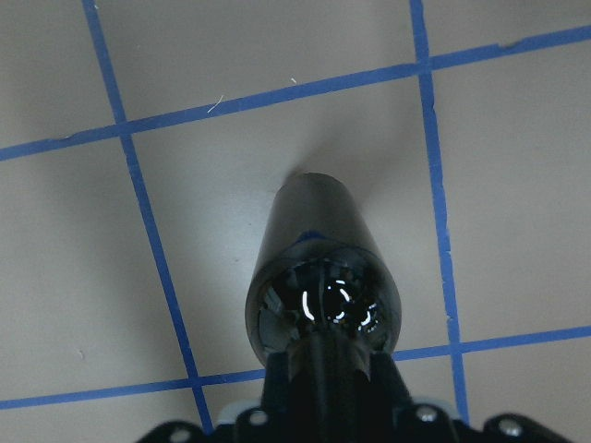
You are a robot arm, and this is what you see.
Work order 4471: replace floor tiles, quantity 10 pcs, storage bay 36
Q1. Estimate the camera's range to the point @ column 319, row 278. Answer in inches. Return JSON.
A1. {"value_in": 7.9}

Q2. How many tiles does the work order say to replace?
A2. The work order says to replace 10 tiles.

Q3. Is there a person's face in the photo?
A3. No, there isn't.

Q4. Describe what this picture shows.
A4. A dark gripper at the bottom edge reaches over a grey, rounded object with a dark, shiny end, on pale tiles separated by blue lines.

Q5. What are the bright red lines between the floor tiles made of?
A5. The lines between the tiles are blue, not red, and the photo doesn't show for certain what they're made of.

